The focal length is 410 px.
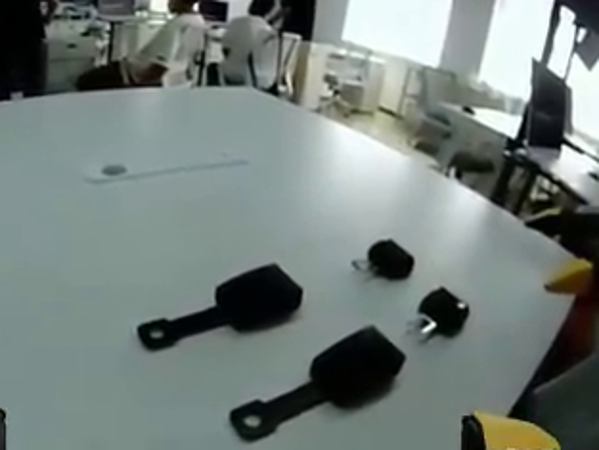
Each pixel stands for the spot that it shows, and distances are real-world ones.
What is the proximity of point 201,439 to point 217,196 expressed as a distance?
1.282 feet

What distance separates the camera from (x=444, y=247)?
601mm

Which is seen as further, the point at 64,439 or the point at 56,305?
the point at 56,305

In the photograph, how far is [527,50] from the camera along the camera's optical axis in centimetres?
334.8

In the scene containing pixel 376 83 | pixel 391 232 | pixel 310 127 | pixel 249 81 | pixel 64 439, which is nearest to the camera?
pixel 64 439

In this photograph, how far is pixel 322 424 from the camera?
29.4 cm

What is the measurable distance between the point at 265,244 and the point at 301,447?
276mm

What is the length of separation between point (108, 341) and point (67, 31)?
10.834 feet

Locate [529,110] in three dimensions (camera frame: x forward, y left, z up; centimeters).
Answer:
(87.9, -59.3, 28.0)

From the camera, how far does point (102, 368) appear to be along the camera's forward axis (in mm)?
285

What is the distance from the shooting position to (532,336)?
1.479 ft

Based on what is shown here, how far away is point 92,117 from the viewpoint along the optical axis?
0.805 meters

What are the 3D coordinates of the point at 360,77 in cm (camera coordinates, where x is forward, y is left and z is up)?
(393.5, -66.5, 149.2)

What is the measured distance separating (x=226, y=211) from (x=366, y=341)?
0.291m

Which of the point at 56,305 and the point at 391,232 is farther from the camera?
the point at 391,232

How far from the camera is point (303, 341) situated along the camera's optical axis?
1.216 ft

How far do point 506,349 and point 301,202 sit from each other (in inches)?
14.62

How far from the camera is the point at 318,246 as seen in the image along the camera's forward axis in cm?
52.8

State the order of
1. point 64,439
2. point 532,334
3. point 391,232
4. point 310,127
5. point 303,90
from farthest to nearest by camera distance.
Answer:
point 303,90 → point 310,127 → point 391,232 → point 532,334 → point 64,439

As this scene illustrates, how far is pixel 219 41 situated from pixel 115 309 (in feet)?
11.379

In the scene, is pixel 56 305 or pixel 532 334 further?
pixel 532 334

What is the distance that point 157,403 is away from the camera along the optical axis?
275mm

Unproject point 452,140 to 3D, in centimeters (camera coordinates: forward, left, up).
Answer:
(214.8, -87.9, 46.4)
